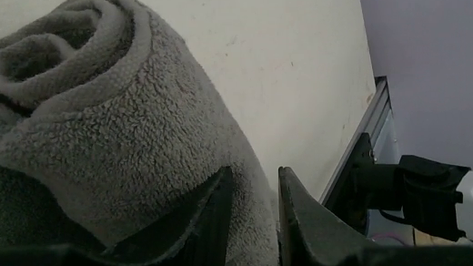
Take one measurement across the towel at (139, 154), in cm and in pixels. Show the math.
Actual size ≈ 6.7 cm
Endpoints: (85, 229), (202, 69)
Apparent size = sqrt((202 - 85)^2 + (229 - 69)^2) = 198 px
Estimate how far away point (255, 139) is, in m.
0.309
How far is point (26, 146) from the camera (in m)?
0.096
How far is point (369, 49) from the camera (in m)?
0.705
